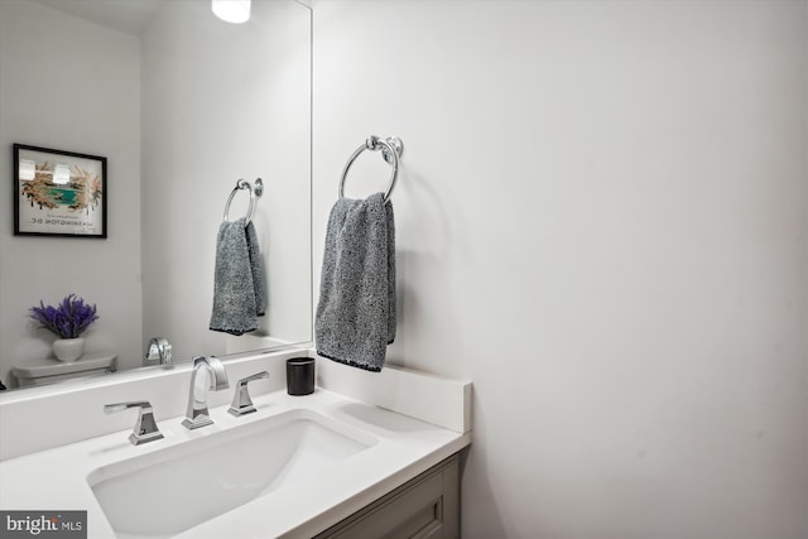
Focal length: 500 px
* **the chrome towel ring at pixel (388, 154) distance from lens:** 108.7 cm.
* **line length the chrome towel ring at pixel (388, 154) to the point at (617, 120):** 47.3 cm.
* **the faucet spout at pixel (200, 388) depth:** 97.9 cm.
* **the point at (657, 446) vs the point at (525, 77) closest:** The point at (657, 446).
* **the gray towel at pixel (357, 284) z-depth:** 99.3 cm.
